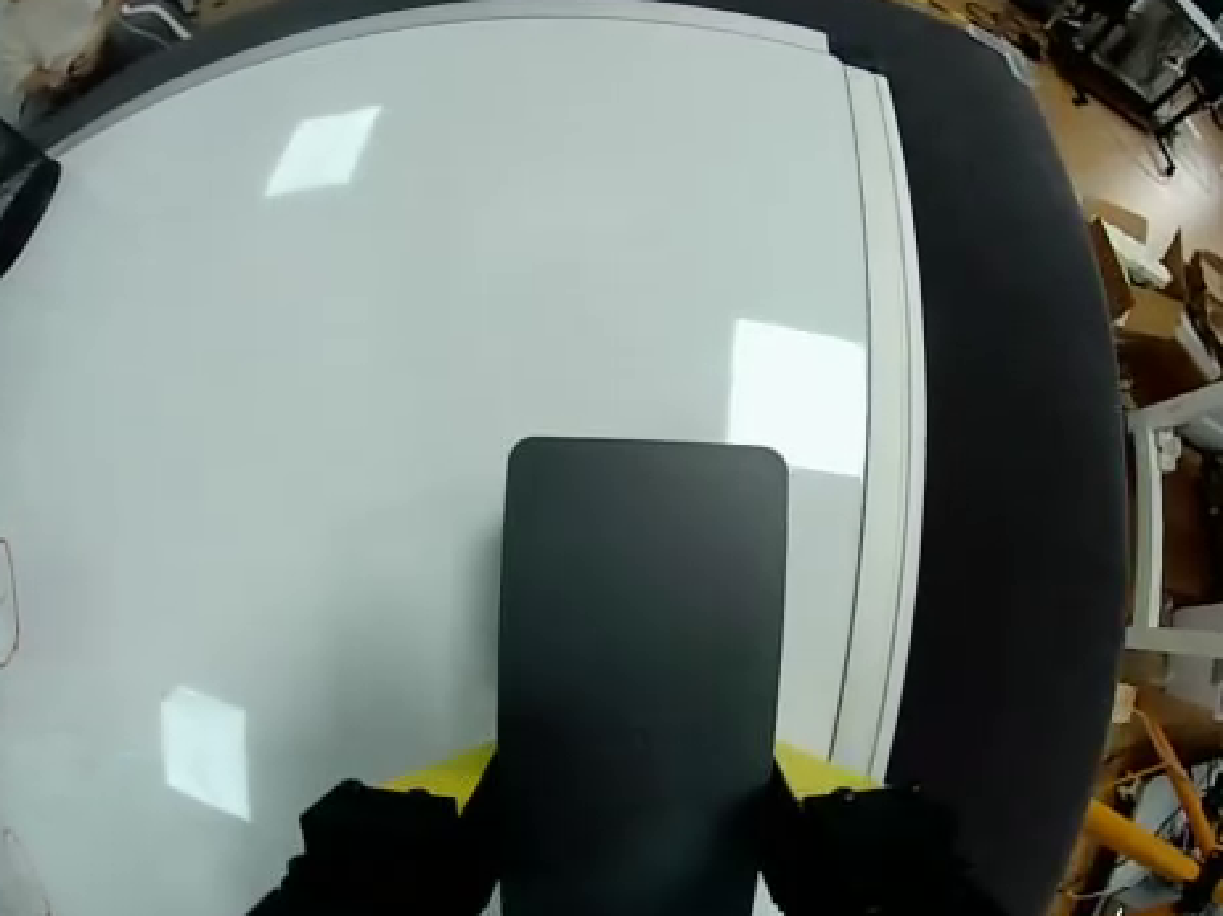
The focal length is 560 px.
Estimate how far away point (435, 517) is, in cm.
13.0
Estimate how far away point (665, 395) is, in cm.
13.2
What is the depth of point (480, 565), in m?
0.130
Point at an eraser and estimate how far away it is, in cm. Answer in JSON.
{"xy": [639, 649], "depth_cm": 8.8}
